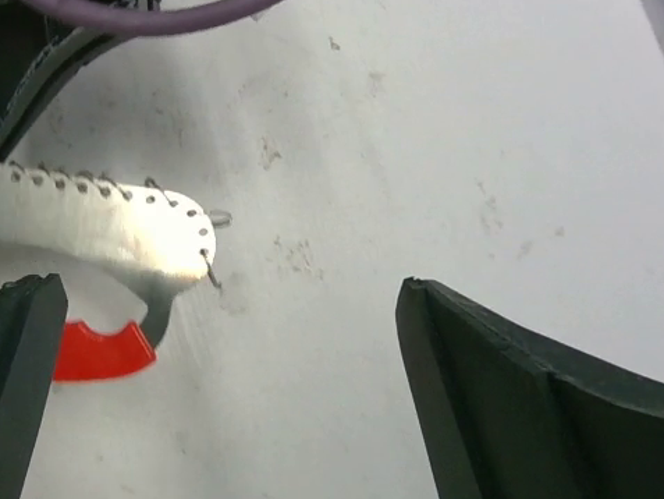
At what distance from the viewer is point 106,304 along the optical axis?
32.8cm

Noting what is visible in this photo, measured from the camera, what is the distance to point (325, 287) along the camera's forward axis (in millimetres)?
381

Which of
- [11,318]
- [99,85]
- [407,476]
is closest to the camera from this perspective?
[11,318]

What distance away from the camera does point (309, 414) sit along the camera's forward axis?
364mm

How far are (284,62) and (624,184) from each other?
0.271 metres

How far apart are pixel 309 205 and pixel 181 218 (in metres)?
0.143

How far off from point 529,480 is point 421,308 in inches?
1.96

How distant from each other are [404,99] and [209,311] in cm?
19.9

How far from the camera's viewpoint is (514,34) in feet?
1.541

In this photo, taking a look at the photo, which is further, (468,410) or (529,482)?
(468,410)

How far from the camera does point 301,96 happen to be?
39.7 centimetres

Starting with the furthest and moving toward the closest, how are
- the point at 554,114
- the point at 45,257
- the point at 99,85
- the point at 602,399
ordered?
the point at 554,114
the point at 99,85
the point at 45,257
the point at 602,399

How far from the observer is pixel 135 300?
1.093 feet

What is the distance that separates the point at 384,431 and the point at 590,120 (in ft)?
0.923

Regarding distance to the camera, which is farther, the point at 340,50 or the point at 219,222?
the point at 340,50

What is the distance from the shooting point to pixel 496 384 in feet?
0.331

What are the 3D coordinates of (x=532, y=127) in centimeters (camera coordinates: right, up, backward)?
(14.3, 8.9, -46.0)

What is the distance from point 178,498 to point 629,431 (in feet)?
1.010

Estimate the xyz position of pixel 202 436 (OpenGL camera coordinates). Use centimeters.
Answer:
(-7.3, -10.5, -33.9)

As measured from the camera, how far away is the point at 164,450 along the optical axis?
330 millimetres

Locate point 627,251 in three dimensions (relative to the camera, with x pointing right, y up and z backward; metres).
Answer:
(0.210, 0.000, -0.471)

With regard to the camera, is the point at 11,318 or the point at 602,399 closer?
the point at 602,399

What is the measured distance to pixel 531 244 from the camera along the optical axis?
44.2 centimetres
